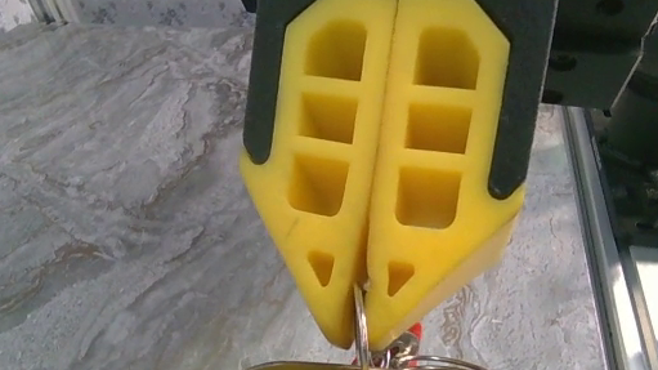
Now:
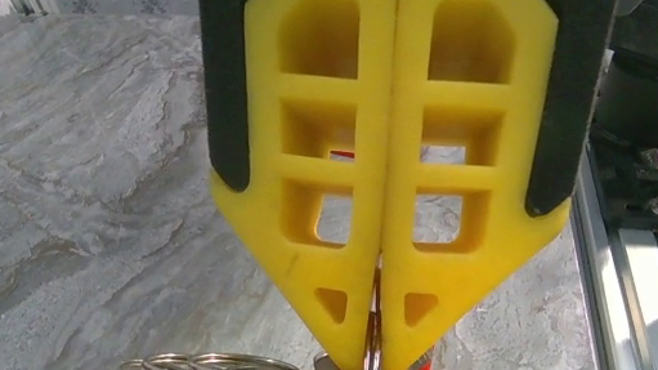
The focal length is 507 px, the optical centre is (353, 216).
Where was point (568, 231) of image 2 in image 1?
[580, 245]
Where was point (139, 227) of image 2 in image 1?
[161, 233]
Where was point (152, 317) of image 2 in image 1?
[175, 321]
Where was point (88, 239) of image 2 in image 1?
[111, 243]
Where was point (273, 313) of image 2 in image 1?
[293, 320]
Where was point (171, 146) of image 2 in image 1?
[192, 155]
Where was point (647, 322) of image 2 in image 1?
[657, 337]
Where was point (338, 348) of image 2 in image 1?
moved
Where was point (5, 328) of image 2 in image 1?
[31, 327]
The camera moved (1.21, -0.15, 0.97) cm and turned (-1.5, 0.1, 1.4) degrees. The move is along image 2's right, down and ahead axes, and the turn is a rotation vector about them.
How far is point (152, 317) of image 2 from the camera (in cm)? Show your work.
Same point in image 1: (175, 321)
Lens distortion: small
Corrected for the turn = (175, 321) rotated by (1.5, -0.1, -1.4) degrees = (177, 312)
Parallax in x = 177 - 152 = 25 px
Pixels from centre = 177 - 353 = -176 px
Depth = (focal length * move right - pixels from centre * move ahead) / parallax = (507 * 1.21 - (-176) * 0.97) / 25 = (613.47 - (-170.72)) / 25 = 784.19 / 25 = 31.4 cm
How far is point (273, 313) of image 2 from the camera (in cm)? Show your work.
Same point in image 1: (293, 320)
Lens distortion: small
Corrected for the turn = (293, 320) rotated by (1.5, -0.1, -1.4) degrees = (295, 308)
Parallax in x = 295 - 273 = 22 px
Pixels from centre = 295 - 353 = -58 px
Depth = (focal length * move right - pixels from centre * move ahead) / parallax = (507 * 1.21 - (-58) * 0.97) / 22 = (613.47 - (-56.26)) / 22 = 669.73 / 22 = 30.4 cm
